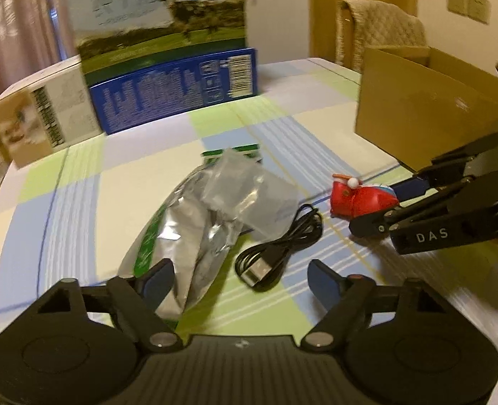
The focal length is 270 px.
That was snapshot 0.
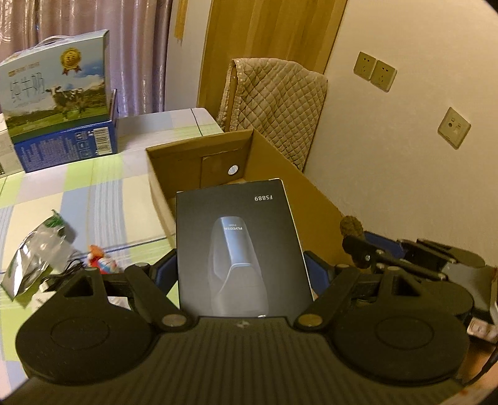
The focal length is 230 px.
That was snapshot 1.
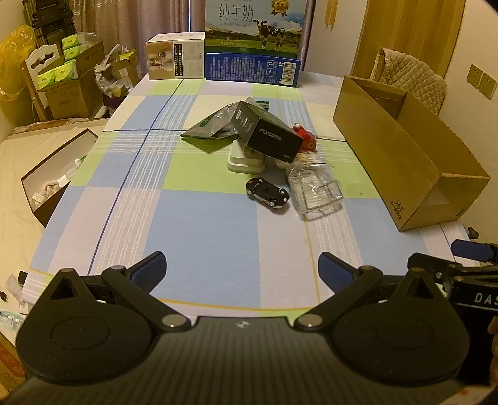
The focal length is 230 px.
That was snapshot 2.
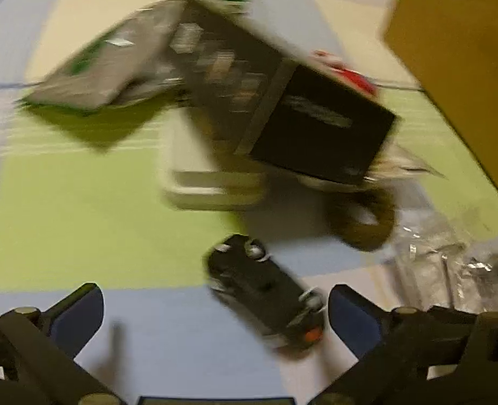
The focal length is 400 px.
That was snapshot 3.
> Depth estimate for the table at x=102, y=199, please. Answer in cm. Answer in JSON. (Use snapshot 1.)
{"value_cm": 41.1}
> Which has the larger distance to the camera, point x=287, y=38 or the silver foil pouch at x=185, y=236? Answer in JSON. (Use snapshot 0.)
{"value": "point x=287, y=38"}
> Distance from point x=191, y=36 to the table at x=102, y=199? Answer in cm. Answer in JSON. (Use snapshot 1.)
{"value_cm": 66.5}
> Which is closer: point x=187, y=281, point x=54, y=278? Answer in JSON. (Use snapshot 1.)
{"value": "point x=187, y=281"}
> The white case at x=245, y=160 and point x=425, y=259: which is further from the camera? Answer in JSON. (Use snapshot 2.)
{"value": "white case at x=245, y=160"}
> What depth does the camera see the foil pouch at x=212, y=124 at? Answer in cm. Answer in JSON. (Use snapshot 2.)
{"value_cm": 41.8}
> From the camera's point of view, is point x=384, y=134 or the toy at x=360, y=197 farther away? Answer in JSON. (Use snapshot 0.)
{"value": "point x=384, y=134"}
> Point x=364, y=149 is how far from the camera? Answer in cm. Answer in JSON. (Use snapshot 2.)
{"value_cm": 41.2}
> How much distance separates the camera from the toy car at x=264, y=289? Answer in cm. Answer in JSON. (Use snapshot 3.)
{"value_cm": 18.6}
